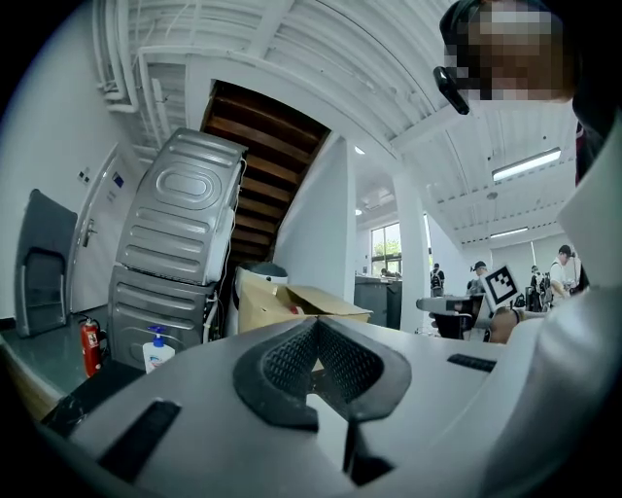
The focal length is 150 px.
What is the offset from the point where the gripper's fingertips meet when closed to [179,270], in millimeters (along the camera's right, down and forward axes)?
(-616, 50, 422)

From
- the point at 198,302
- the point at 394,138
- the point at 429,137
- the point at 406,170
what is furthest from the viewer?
the point at 406,170

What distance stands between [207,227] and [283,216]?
1.396m

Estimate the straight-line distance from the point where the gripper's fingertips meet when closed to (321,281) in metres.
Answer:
1.086

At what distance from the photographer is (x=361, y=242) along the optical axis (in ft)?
20.057

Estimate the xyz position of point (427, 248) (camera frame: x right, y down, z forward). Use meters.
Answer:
(1.224, 0.003, 1.333)

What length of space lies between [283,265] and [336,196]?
1.211m

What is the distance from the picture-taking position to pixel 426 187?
2.129m

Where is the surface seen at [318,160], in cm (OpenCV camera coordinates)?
(7.9, -117.4, 177.7)

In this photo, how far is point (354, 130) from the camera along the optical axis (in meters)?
1.187

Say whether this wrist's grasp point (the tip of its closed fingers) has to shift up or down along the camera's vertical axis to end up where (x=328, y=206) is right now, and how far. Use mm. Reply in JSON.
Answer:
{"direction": "up", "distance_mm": 445}

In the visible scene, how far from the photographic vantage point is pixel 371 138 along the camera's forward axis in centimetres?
123.4

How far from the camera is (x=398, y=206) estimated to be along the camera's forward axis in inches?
63.29

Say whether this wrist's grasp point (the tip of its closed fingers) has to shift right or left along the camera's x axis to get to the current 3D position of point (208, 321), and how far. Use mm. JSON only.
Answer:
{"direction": "left", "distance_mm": 503}

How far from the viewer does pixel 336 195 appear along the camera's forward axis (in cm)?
125.4

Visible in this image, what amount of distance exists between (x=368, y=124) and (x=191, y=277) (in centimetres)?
189.2

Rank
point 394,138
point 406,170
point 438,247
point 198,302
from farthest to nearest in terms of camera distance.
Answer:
1. point 438,247
2. point 406,170
3. point 394,138
4. point 198,302

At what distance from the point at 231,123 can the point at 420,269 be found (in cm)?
238.7

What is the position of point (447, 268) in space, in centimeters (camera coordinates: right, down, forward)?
(555.3, 85.3, 474.0)

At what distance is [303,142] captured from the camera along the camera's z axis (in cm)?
141.8

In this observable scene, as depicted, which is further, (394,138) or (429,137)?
(394,138)

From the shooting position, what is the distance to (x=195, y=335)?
20.18 inches

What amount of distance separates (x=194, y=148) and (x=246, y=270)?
817mm

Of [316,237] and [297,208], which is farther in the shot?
[297,208]

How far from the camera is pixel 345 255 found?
1.000 meters

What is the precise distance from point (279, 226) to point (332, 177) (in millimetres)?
1053
